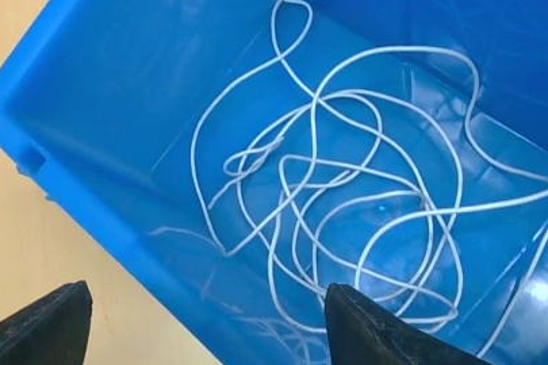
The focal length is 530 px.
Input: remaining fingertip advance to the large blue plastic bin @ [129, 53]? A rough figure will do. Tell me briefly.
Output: The large blue plastic bin @ [129, 53] is 12 centimetres ahead.
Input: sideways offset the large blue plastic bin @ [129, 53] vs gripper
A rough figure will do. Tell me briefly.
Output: Around 3 centimetres left.
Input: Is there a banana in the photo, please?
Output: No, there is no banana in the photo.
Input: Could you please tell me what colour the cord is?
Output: White
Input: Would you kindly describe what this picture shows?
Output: A long, thin white cord lies in tangled loops inside a blue plastic bin on a light tan surface, with two dark gripper fingers visible at the bottom edge.
